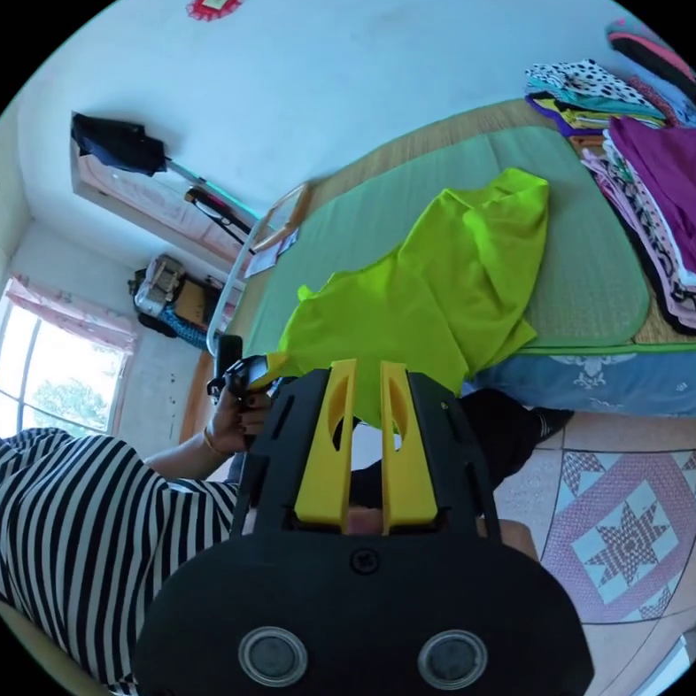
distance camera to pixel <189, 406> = 12 ft
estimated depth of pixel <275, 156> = 4 ft
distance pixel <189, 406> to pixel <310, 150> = 13 ft
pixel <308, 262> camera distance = 4 ft
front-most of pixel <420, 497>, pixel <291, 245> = pixel <420, 497>
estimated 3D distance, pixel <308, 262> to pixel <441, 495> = 4 ft
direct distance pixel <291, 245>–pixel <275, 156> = 2 ft
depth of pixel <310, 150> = 4 ft
